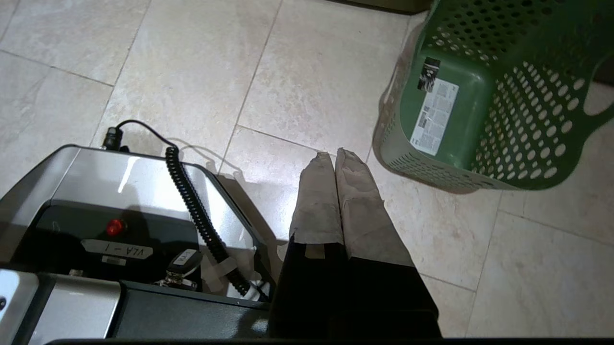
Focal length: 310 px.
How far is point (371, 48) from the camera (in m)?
0.80
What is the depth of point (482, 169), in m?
0.70
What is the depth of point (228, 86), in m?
0.80
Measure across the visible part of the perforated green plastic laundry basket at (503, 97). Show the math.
Real size ≈ 40.2 cm
Opposite edges: (382, 97), (586, 97)
Size in pixels = 586 − 382 = 204 px
